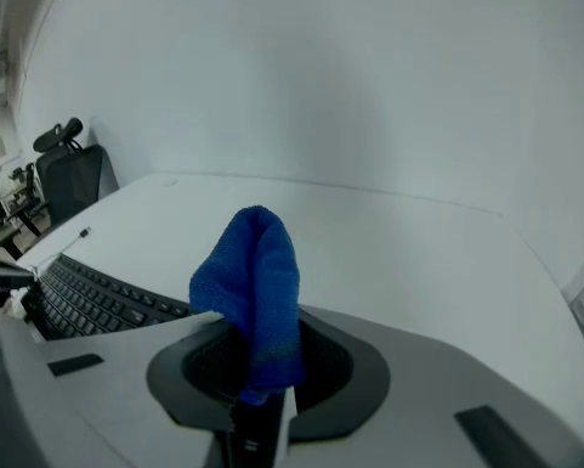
(1) what is distance of the cloth near 249,271 to the camera
Solution: 97mm
(2) How far is the surface at 328,136 from where the picture was taken?
Solution: 388mm
(3) Camera distance of the surface at 329,264?
Solution: 258mm
(4) The surface at 288,344 to the cloth near 249,271, how far?
Solution: 41mm
(5) how far away is the surface at 288,344 from the camera in this shot
Solution: 78mm
(6) Tell me the distance between the surface at 275,254 and the surface at 328,136.
Solution: 382mm
